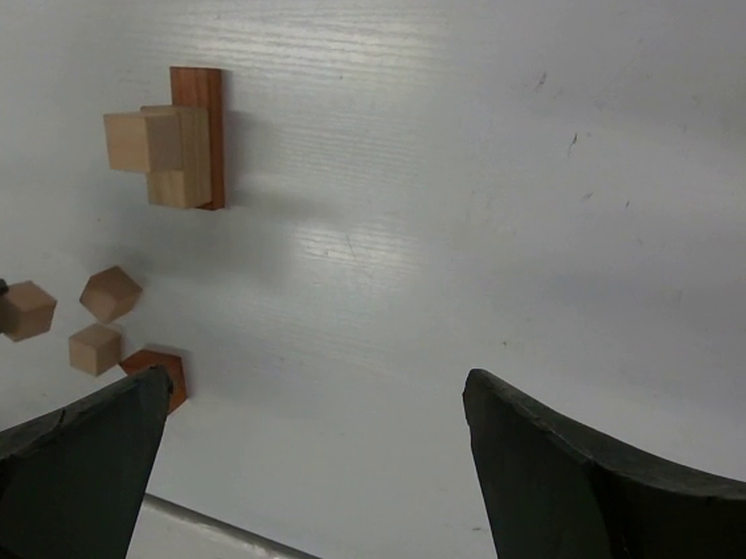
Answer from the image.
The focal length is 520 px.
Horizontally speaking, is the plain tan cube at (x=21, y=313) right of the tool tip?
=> no
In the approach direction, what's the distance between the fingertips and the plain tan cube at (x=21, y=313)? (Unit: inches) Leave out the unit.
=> 5.9
